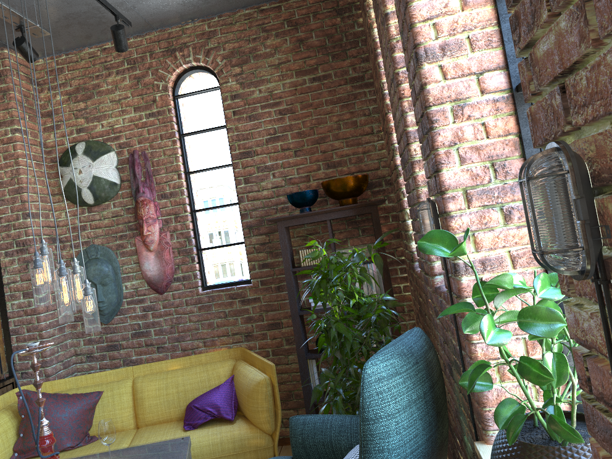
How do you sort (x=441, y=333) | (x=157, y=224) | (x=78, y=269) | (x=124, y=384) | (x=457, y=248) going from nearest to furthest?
1. (x=457, y=248)
2. (x=441, y=333)
3. (x=78, y=269)
4. (x=124, y=384)
5. (x=157, y=224)

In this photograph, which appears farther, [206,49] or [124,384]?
[206,49]

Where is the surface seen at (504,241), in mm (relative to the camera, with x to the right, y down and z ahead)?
(580, 34, 1661)

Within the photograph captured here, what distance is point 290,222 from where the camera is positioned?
3.73 meters

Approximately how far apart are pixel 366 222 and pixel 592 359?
3.32 metres

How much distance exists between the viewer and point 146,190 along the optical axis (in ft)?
13.4

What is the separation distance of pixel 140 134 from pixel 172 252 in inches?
38.1

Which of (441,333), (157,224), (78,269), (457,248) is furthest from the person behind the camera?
(157,224)

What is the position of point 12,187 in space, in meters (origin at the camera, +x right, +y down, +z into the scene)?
(-2.23, -0.31, 3.94)

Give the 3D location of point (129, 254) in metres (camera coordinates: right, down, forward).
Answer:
(-1.39, 0.20, 4.21)

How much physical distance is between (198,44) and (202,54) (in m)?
0.08

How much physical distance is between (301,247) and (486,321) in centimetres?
310

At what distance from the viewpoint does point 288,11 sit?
4071 mm

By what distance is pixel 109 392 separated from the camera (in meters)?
3.79

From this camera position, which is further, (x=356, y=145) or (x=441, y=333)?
(x=356, y=145)

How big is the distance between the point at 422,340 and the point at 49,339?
3067 millimetres

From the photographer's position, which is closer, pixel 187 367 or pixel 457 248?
pixel 457 248

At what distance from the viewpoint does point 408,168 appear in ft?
8.29

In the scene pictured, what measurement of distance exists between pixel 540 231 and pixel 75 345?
431 centimetres

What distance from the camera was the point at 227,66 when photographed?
412cm

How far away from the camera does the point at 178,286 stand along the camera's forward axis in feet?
13.7

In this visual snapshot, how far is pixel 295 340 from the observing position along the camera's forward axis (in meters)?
3.73

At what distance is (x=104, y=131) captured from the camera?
4.23 meters
